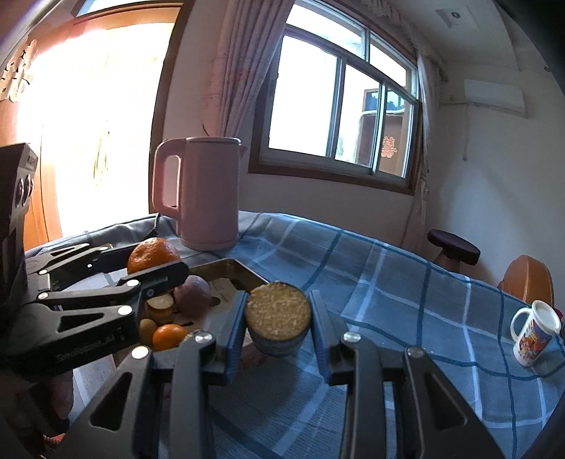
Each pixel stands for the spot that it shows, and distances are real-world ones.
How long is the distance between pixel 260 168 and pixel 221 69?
605mm

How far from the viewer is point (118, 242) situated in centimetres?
37.0

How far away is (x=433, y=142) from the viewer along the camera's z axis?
1679 millimetres

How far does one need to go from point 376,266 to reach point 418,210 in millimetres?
2143

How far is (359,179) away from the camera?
5.133 feet

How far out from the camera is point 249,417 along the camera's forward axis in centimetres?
13.9

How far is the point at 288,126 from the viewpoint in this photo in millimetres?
1251

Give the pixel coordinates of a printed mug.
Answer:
(535,334)

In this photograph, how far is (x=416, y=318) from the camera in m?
0.28

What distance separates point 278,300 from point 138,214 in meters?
1.24

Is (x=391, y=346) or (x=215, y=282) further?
(x=215, y=282)

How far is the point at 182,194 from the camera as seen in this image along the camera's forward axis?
15.66 inches

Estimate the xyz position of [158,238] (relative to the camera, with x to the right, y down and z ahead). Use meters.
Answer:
(-0.091, -0.002, 0.150)

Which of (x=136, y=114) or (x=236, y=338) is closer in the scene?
(x=236, y=338)

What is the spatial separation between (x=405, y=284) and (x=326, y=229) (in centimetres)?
20.5

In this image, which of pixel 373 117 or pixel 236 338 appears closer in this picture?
pixel 236 338

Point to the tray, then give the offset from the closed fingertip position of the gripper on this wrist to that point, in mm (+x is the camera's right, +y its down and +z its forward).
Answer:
(244,270), offset (-46, 4, 171)

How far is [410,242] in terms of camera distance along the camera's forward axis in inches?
82.93

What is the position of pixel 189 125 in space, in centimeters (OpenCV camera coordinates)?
(-43.7, -58.2, 91.2)
